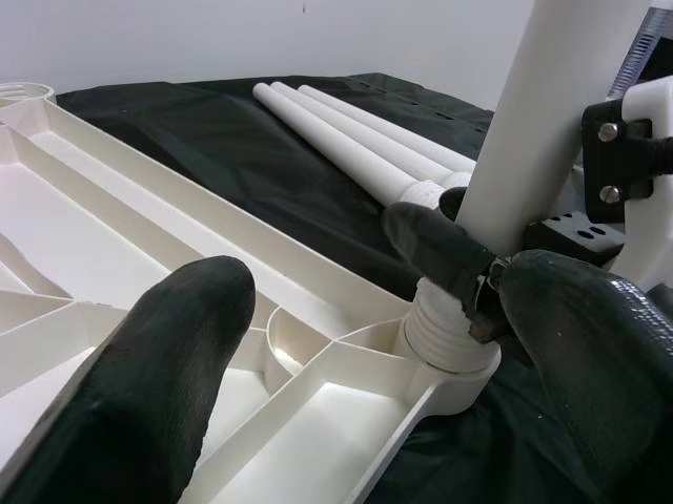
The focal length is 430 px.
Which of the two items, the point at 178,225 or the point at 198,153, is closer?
the point at 178,225

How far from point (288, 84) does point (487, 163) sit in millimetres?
443

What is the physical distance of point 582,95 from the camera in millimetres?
149

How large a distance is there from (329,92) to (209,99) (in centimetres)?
17.0

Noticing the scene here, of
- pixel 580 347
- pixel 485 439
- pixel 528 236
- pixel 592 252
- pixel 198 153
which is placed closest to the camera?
pixel 580 347

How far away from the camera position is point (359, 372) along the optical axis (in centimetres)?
20.7

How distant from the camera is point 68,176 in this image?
0.968ft

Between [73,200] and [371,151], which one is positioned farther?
[371,151]

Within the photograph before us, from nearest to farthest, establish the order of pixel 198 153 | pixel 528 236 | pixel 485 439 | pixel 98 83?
pixel 528 236
pixel 485 439
pixel 198 153
pixel 98 83

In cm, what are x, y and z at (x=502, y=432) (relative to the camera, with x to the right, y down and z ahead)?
(8.1, 9.2, 20.7)

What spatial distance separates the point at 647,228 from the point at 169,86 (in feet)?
1.571

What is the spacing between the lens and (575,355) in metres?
0.072

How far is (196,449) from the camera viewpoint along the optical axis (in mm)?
74

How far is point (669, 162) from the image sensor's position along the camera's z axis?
12.3 cm

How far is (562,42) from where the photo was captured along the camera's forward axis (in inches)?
5.70

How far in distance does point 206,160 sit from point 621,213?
321mm

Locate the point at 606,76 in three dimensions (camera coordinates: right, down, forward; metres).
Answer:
(0.095, -0.062, 0.148)

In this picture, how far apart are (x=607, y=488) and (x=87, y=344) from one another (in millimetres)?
214

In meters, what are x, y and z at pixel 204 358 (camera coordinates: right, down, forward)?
(-0.024, 0.019, 0.073)

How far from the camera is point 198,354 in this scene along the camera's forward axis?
71 mm

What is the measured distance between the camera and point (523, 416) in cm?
21.4

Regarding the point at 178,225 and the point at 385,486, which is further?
the point at 178,225
